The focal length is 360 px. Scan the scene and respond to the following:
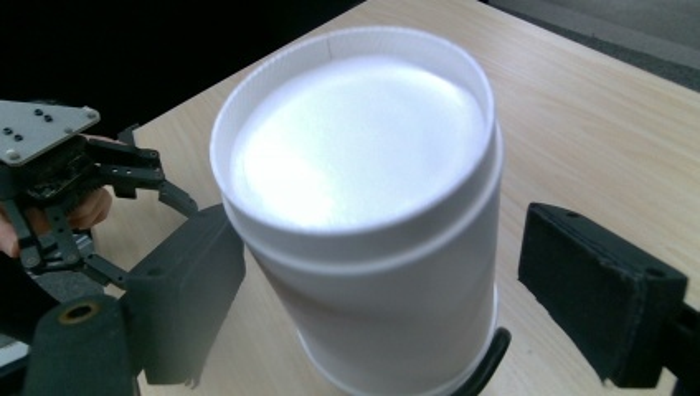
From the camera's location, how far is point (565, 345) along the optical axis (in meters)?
0.256

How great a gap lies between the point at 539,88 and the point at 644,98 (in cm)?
10.0

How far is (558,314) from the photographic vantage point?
0.083m

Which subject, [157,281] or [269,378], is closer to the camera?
[157,281]

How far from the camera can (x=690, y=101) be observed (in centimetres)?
35.6

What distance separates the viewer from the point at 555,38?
0.446 metres

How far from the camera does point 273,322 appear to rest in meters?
0.308

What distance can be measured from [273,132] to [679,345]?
3.95 inches

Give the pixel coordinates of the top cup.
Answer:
[364,205]

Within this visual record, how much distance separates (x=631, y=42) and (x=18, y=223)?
6.264 ft

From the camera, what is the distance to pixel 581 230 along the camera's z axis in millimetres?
78

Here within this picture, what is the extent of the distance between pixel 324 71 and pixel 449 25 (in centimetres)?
45.6

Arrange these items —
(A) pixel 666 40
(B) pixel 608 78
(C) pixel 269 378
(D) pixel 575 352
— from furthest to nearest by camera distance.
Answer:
(A) pixel 666 40
(B) pixel 608 78
(C) pixel 269 378
(D) pixel 575 352

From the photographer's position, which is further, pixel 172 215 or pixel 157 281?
pixel 172 215

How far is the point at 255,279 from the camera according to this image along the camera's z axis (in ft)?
1.093

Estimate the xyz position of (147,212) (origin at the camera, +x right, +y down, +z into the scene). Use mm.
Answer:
(-230, 15, 409)

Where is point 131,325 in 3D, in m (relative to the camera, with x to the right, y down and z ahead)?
(-0.039, 0.023, 0.064)

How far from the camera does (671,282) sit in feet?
0.200
